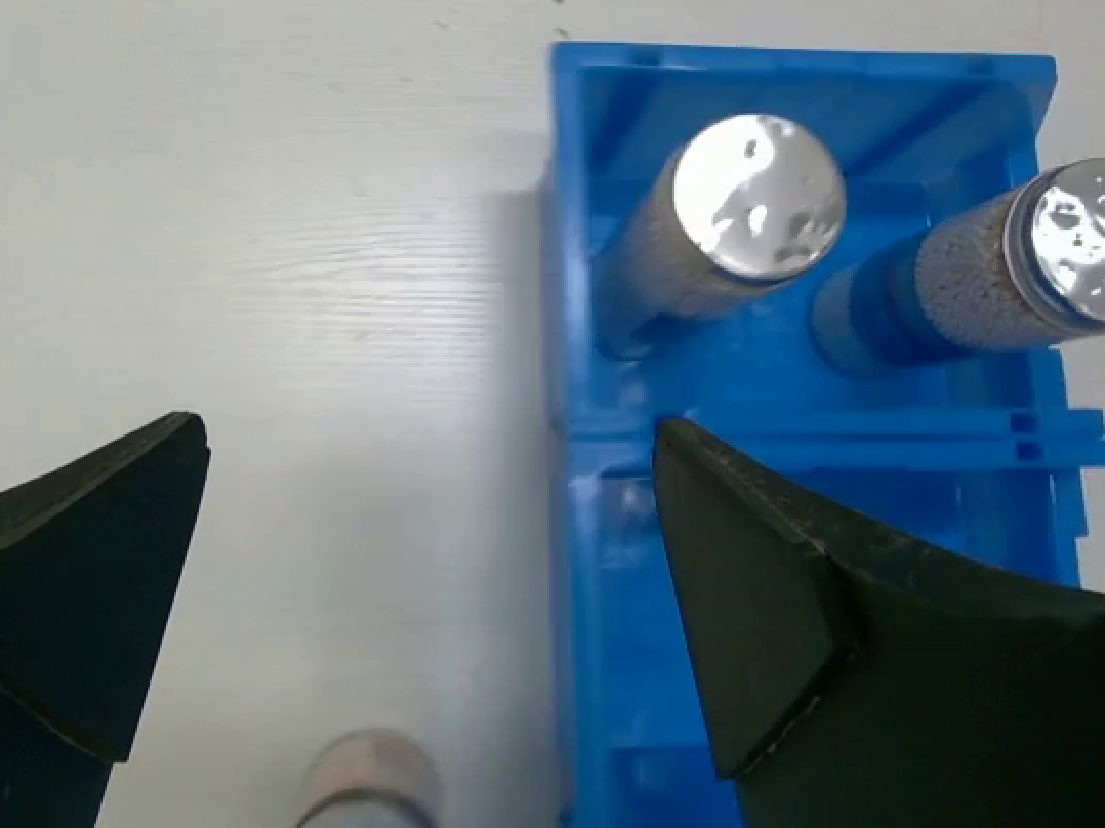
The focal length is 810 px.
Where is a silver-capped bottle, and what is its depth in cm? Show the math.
Location: (745, 208)
Endpoints: (670, 159), (743, 304)
Size in pixels = √((743 - 670)² + (304 - 159)²) = 162 px
Actual size ≈ 5.6 cm
Depth = focal length × actual size / size in pixels = 810 × 5.6 / 162 = 28.0 cm
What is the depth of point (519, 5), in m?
0.43
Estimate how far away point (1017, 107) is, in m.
0.34
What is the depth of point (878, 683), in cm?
6.9
